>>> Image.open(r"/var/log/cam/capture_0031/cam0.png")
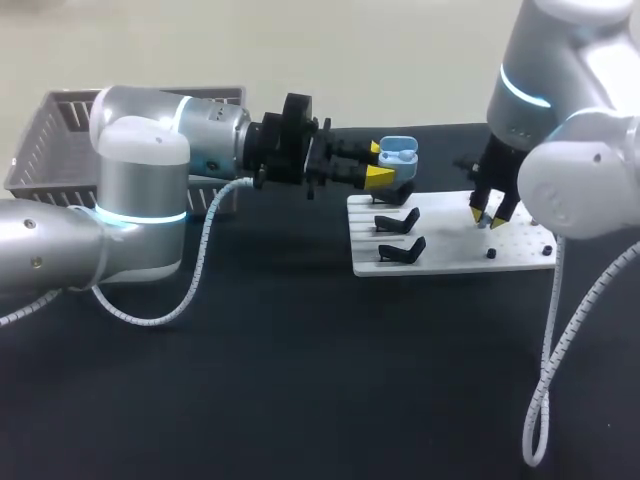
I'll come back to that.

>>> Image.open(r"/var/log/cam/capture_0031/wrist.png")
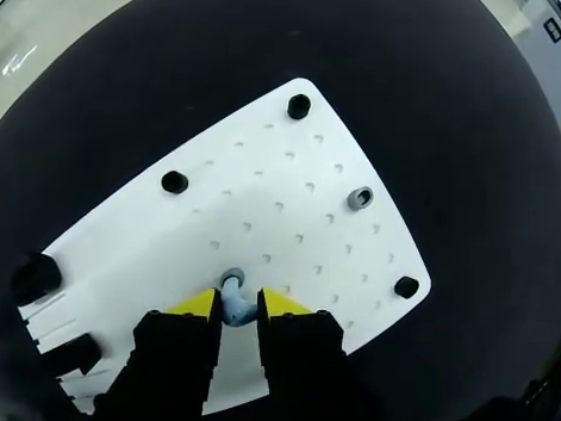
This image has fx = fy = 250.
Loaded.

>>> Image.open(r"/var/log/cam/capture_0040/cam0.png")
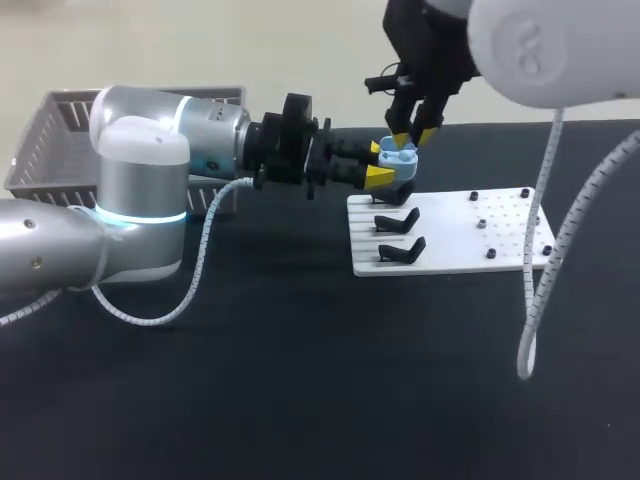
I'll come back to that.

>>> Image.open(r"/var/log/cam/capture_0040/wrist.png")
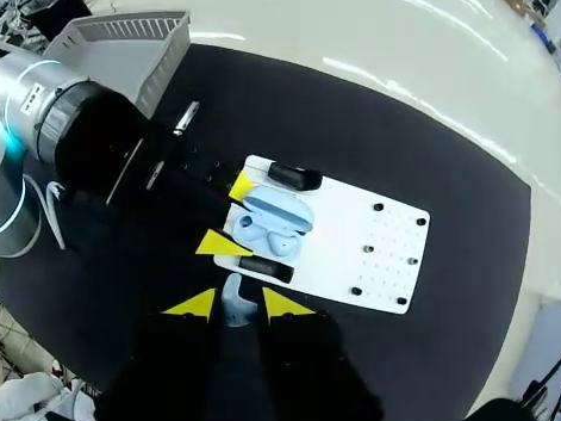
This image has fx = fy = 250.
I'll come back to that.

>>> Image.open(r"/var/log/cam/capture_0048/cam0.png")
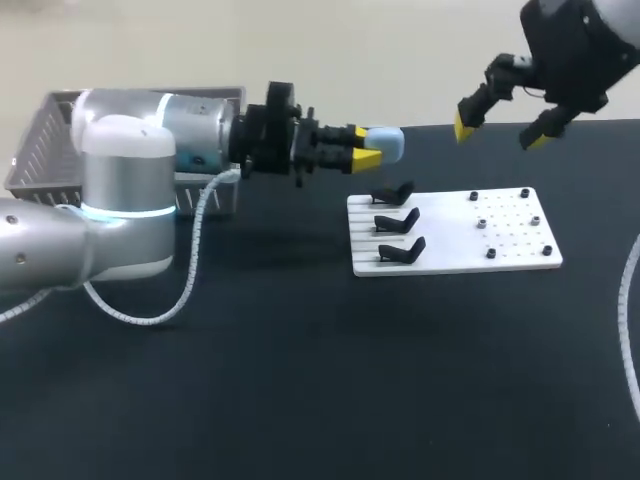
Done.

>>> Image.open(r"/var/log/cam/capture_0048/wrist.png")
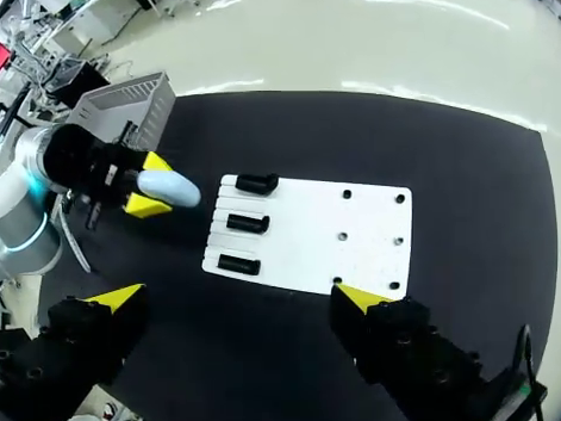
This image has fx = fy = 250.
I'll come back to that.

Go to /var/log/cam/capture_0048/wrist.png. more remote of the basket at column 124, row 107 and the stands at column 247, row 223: the basket
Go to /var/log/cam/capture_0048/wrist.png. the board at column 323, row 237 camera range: 34.3 cm
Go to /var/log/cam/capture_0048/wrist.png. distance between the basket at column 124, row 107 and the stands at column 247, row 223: 49.8 cm
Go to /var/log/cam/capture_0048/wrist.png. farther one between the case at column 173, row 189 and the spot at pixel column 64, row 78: the spot at pixel column 64, row 78
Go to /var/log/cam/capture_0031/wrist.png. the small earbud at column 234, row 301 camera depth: 10.3 cm
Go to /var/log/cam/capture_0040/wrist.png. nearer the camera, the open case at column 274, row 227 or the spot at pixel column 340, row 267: the open case at column 274, row 227
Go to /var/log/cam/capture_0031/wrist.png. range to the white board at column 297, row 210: 13.6 cm
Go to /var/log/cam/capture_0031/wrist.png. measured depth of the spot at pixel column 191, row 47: 14.5 cm
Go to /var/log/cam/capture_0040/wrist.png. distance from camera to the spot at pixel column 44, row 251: 29.4 cm
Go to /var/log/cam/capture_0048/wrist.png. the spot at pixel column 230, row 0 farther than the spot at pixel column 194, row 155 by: 160.9 cm
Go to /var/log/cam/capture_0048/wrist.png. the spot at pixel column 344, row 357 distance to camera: 29.2 cm
